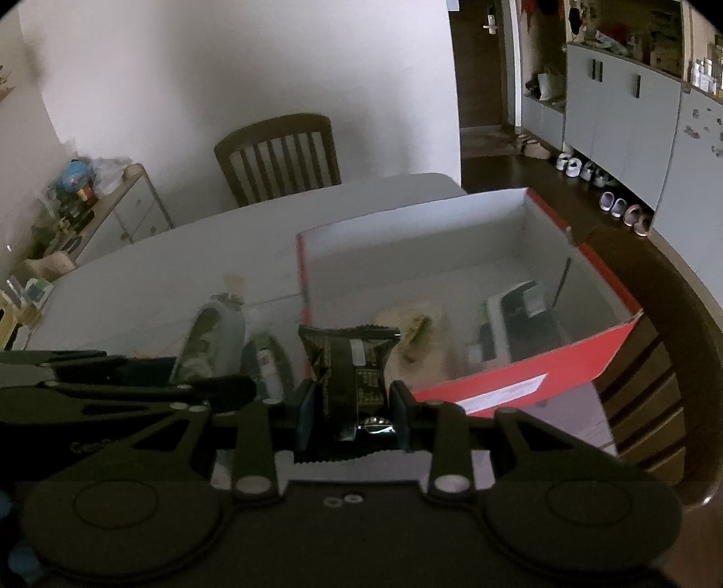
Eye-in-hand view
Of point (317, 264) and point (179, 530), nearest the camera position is point (179, 530).
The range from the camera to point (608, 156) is 1.51 meters.
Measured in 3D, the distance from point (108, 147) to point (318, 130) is 0.89 meters.
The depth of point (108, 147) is 0.99 meters.
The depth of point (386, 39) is 0.90 meters.
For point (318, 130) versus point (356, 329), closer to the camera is point (356, 329).
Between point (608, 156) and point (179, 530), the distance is 2.41 meters.
